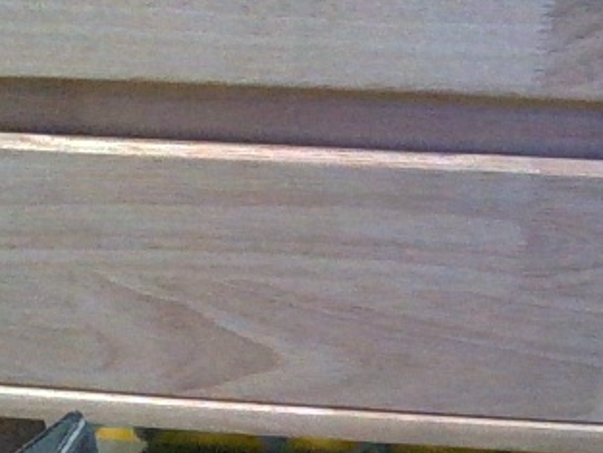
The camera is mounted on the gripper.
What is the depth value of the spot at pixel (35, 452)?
8.9 cm

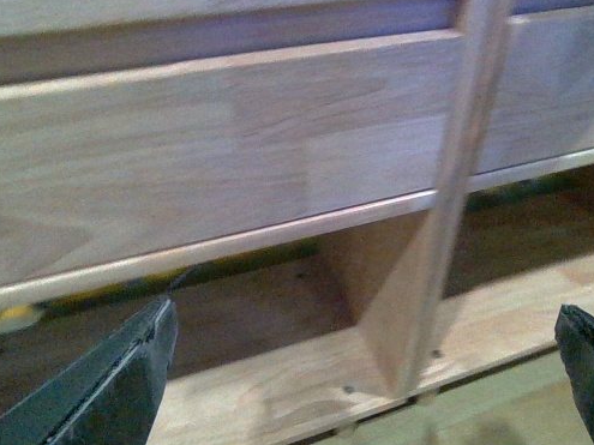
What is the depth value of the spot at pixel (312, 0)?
27.4 cm

